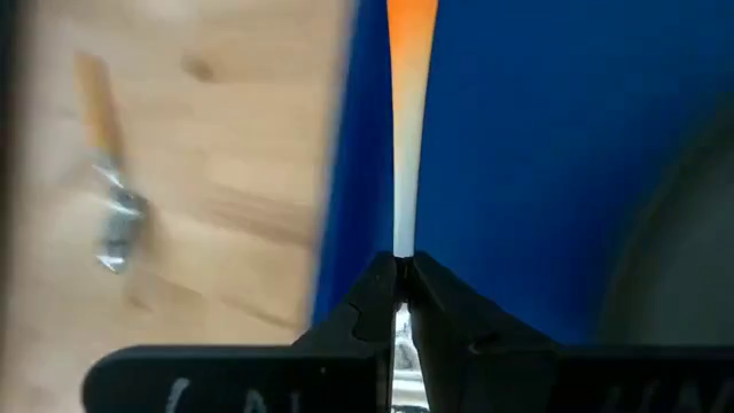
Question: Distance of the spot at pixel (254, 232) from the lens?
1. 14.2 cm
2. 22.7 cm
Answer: 2. 22.7 cm

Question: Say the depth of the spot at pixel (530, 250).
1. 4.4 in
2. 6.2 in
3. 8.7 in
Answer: 2. 6.2 in

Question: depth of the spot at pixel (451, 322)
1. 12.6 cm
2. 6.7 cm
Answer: 2. 6.7 cm

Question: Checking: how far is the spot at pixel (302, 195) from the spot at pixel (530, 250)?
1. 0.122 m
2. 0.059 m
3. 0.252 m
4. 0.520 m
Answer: 1. 0.122 m

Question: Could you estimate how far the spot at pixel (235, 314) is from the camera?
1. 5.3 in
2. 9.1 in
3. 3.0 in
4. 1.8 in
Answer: 2. 9.1 in

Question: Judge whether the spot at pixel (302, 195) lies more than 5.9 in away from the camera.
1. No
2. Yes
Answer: 2. Yes

